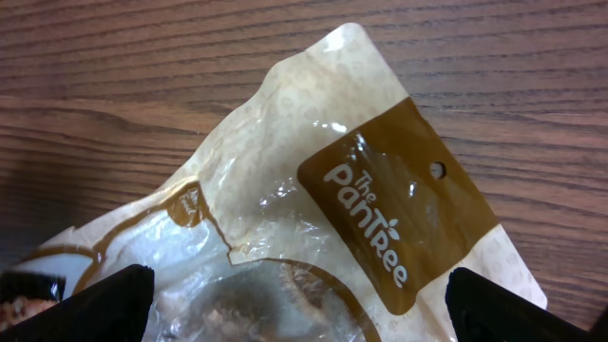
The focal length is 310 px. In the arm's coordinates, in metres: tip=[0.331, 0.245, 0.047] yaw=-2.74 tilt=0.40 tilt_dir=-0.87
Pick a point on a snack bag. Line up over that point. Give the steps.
Snack bag: at (302, 236)
Where the gripper would land: (314, 238)
Error right in the image ≈ -0.005 m
Error up in the image ≈ 0.000 m
Image right, in the arm's axes = (cos(yaw), sin(yaw)) = (cos(-2.74), sin(-2.74)) = (-0.920, -0.391)
Image up, in the arm's axes = (-sin(yaw), cos(yaw)) = (0.391, -0.920)
Move = error right × image right + error up × image up = -0.005 × (-0.920, -0.391) + 0.000 × (0.391, -0.920) = (0.005, 0.002) m
New position = tip + move = (0.331, 0.245) + (0.005, 0.002) = (0.336, 0.247) m
Distance to move = √(0.005² + 0.002²) = 0.005 m
Lined up already (within 0.02 m)? 0.005 < 0.02, so yes
